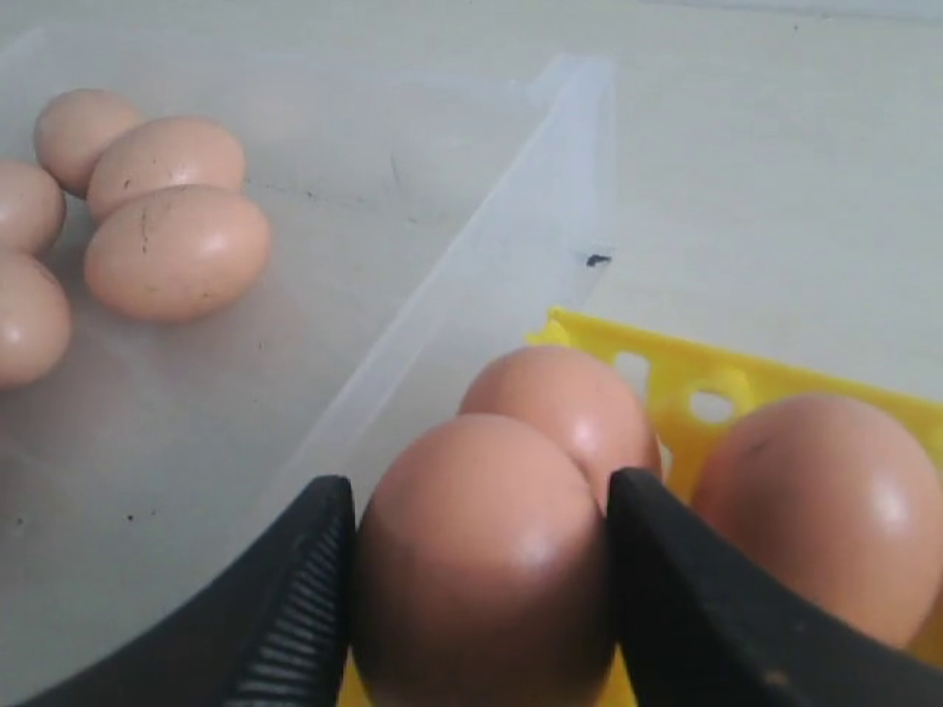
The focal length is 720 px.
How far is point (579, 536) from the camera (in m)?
0.098
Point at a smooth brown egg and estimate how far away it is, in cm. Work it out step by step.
Position in the image: (557, 389)
Edges: (492, 361), (659, 472)
Span in the image = √((659 - 492)² + (472 - 361)²) = 201 px
Physical span ≈ 3.8 cm
Depth = focal length × physical span / span in the image = 720 × 3.8 / 201 = 13.6 cm
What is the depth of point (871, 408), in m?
0.124
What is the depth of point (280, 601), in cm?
8.1
